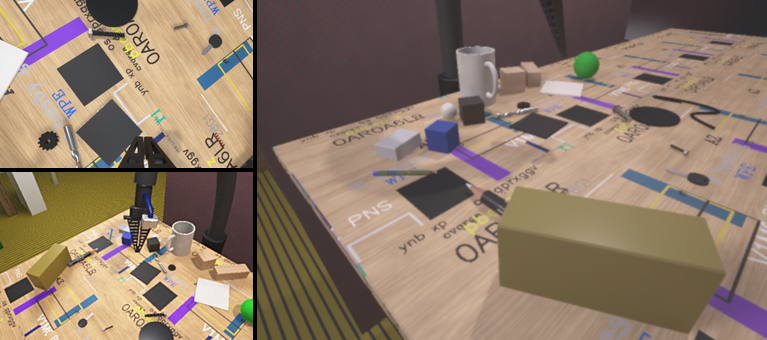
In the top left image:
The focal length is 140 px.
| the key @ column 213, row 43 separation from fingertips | 253mm |
